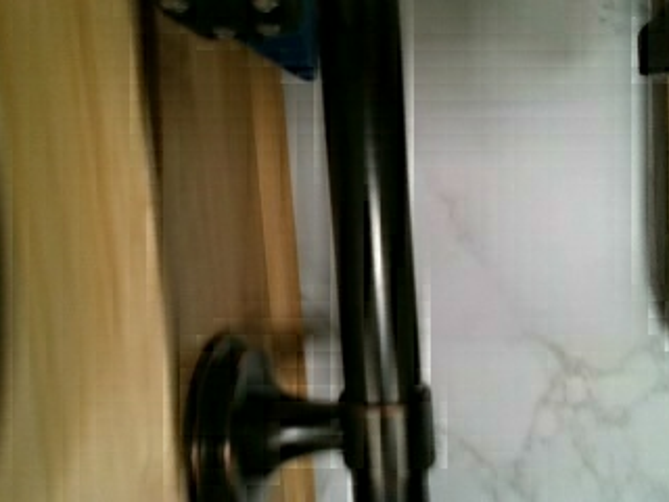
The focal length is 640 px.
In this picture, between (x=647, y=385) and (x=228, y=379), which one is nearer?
(x=228, y=379)

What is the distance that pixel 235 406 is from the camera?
16.7 cm

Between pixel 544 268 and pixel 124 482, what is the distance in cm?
17.0

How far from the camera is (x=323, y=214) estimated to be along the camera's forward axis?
0.846 ft

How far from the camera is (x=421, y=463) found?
173mm

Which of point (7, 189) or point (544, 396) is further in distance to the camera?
point (544, 396)

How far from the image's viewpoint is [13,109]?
0.435ft

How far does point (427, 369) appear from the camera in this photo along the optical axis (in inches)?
10.21

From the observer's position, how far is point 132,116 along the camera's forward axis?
0.129 metres

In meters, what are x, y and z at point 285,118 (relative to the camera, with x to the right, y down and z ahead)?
(-0.019, -0.051, 0.250)

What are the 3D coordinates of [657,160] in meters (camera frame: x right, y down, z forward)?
(0.116, -0.033, 0.231)

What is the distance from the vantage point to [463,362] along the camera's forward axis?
10.09 inches

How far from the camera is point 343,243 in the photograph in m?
0.168

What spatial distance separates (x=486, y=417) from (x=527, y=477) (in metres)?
0.029

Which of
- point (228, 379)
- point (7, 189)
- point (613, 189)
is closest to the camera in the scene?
point (7, 189)

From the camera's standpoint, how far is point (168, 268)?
139 mm

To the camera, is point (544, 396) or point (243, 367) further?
point (544, 396)

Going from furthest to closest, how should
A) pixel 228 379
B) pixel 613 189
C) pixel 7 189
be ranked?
1. pixel 613 189
2. pixel 228 379
3. pixel 7 189

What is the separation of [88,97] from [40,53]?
1.3 centimetres

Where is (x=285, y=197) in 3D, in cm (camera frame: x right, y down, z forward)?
(-1.9, -2.1, 24.9)

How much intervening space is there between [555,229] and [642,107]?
0.174ft

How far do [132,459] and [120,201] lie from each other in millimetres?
54

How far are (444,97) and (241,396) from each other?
139mm
